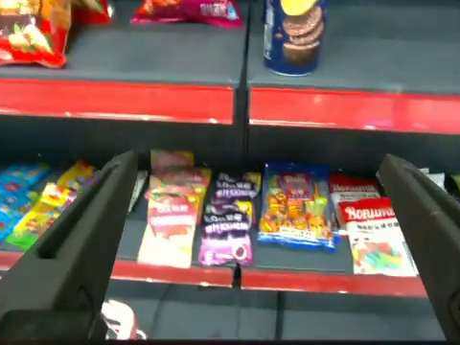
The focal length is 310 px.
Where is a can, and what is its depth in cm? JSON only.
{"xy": [296, 17], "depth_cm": 31.0}
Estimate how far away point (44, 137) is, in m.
0.785
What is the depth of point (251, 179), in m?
0.771
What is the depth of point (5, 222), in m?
0.675
